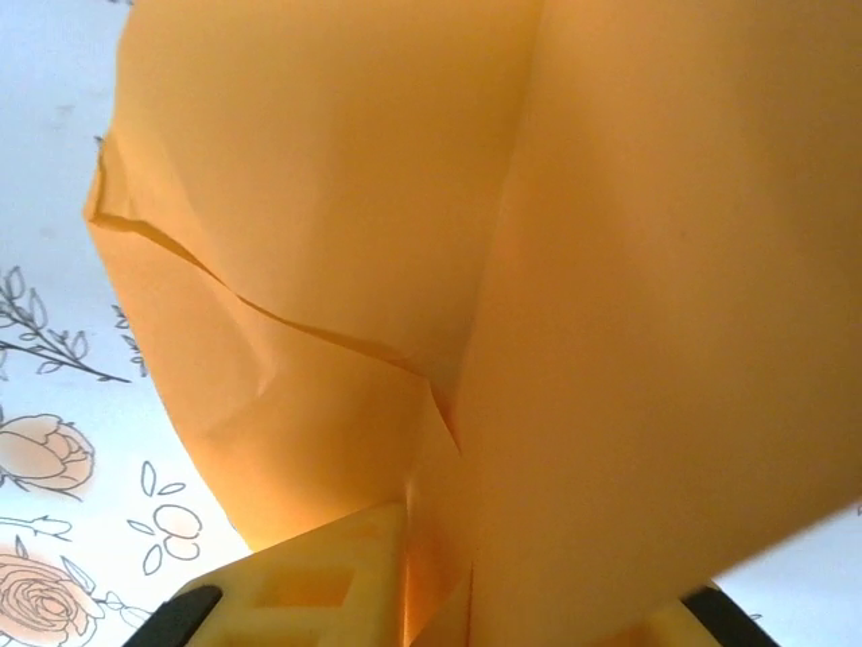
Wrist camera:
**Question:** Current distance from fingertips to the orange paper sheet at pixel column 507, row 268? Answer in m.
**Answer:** 0.048m

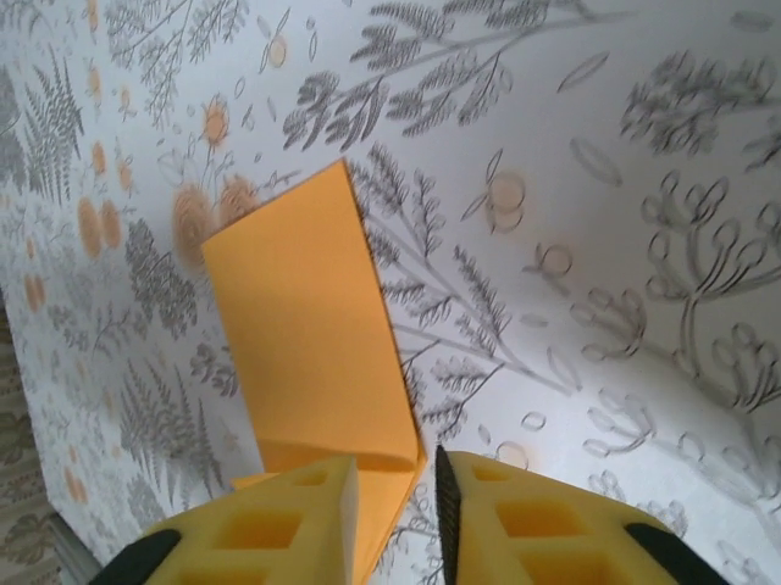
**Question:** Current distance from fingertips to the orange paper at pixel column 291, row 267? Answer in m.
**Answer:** 0.102m

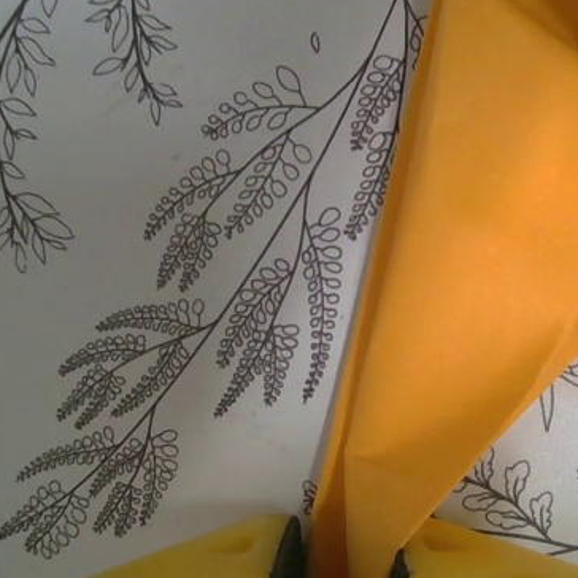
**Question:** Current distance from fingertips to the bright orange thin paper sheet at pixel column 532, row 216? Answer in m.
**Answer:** 0.055m

